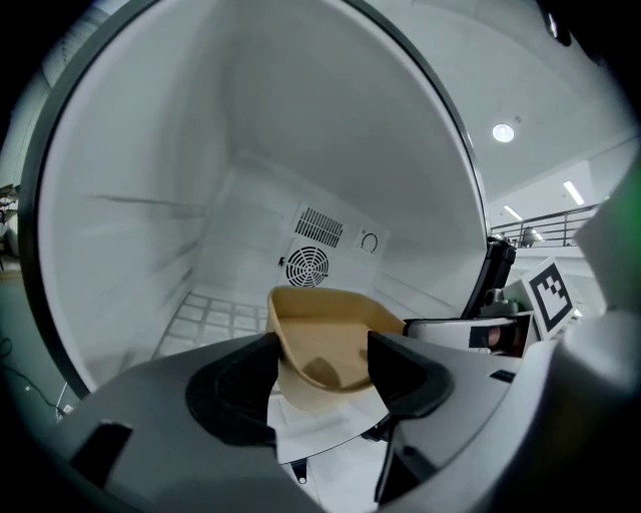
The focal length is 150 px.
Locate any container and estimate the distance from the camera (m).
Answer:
(327, 340), 0.133 m
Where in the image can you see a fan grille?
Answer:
(307, 266)
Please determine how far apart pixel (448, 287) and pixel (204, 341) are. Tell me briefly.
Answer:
They're about 0.352 m apart.
